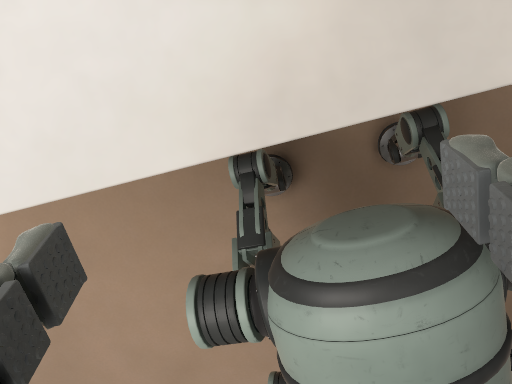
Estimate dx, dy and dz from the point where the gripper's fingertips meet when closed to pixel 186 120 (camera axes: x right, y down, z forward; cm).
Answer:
(-3.5, -4.3, 9.7)

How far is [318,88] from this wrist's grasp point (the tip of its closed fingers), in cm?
11.0

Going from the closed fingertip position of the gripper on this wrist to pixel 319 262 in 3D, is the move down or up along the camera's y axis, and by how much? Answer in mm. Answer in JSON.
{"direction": "down", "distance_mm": 64}

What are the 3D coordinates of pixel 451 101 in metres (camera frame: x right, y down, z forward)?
(0.395, -0.183, 0.970)

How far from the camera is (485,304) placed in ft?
1.51

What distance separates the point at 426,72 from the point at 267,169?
0.60 metres

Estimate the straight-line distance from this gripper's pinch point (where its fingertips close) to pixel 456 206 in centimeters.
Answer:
6.0

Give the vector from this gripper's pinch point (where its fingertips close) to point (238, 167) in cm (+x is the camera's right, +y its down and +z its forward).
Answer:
(-2.9, -4.9, 67.7)

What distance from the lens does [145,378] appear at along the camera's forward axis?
1.30 metres

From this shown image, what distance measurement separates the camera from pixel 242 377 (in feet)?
4.21

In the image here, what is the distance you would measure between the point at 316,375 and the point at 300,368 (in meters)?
0.02

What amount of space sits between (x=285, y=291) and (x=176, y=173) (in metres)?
0.62

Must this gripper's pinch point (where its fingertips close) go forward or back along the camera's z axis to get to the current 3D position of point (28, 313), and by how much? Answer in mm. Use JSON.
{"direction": "back", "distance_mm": 26}

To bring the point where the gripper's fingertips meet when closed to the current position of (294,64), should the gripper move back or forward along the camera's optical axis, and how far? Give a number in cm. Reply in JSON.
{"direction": "forward", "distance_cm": 8.3}

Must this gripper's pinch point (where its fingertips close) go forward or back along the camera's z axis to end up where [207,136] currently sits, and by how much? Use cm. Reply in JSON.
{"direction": "forward", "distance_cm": 10.0}

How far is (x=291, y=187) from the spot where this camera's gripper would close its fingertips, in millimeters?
914

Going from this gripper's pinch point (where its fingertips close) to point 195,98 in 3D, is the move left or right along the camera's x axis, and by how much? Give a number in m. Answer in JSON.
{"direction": "left", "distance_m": 0.029}

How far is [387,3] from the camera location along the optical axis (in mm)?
220

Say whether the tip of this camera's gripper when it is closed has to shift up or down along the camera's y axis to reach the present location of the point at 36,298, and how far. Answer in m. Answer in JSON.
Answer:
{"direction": "down", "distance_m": 0.023}

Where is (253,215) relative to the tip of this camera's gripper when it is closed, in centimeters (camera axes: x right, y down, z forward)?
(-0.3, 3.2, 63.1)
